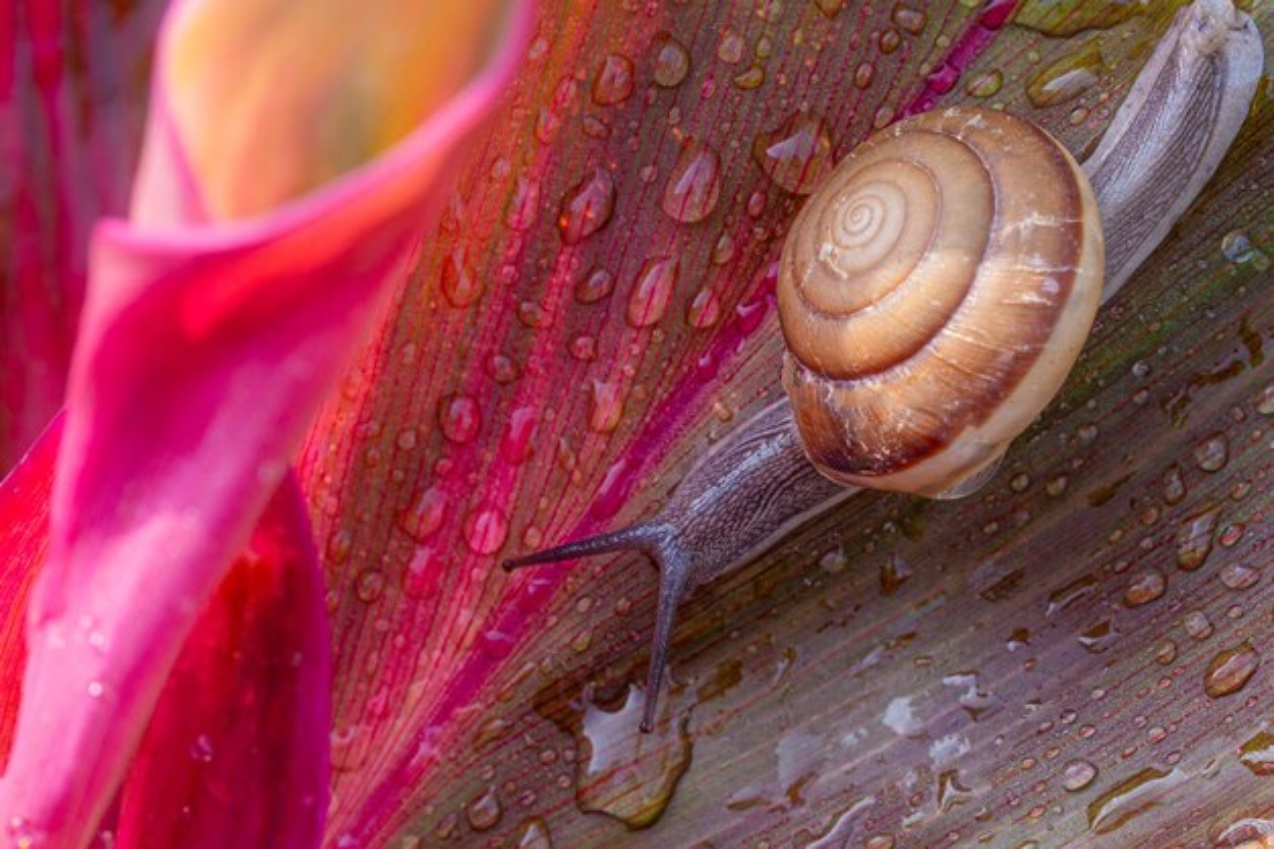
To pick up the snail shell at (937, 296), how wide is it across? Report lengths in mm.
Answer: 21
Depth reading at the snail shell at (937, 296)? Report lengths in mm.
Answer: 99
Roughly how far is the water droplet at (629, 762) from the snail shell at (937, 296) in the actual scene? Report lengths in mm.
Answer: 31
